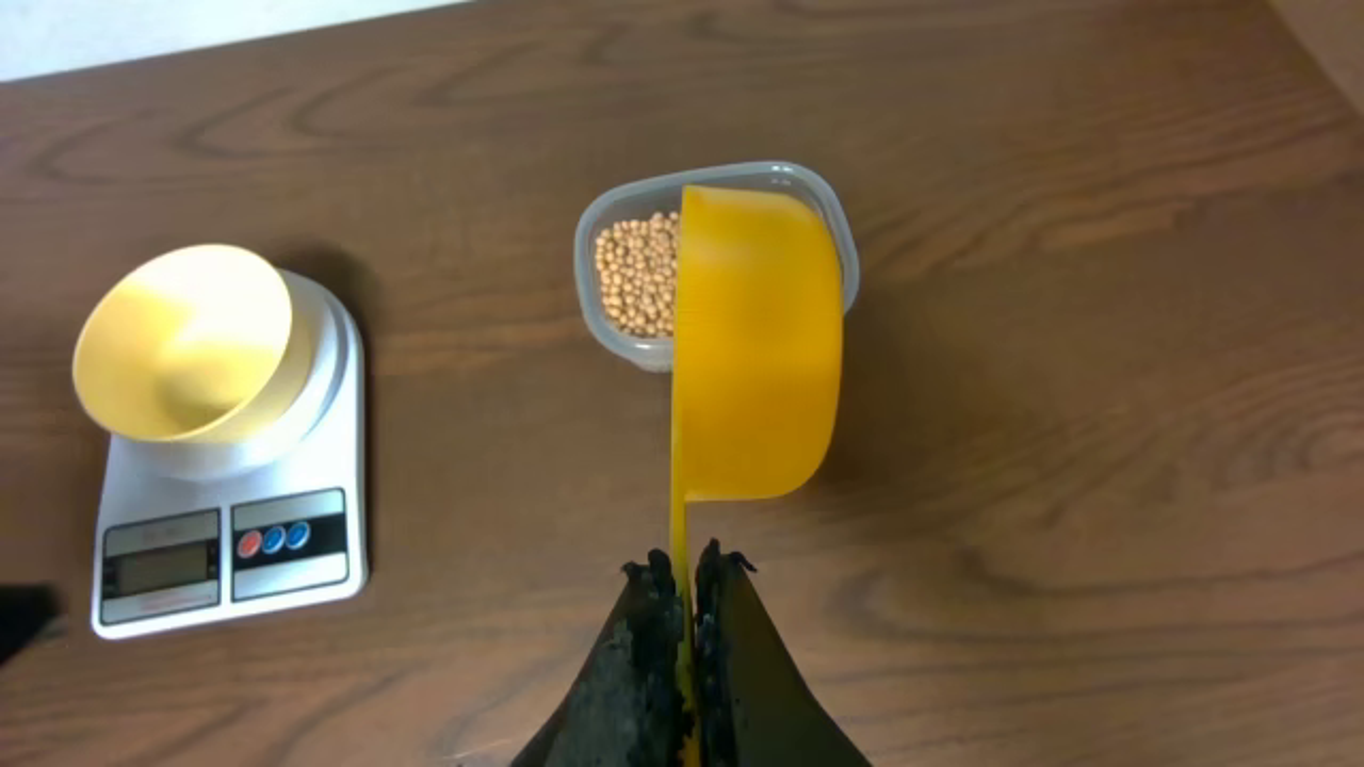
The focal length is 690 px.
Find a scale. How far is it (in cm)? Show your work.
Position in the image: (229, 533)
Opposite edges: (110, 456), (363, 451)
Apparent size = √((363 − 110)² + (456 − 451)²) = 253 px
Physical size ≈ 15.6 cm
Distance from the camera = focal length × physical size ÷ apparent size = 690 × 15.6 ÷ 253 = 42.5 cm
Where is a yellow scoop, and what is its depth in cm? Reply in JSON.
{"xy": [759, 284], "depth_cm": 11.7}
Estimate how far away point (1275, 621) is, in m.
0.379
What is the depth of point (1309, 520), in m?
0.400
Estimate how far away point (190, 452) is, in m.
0.400
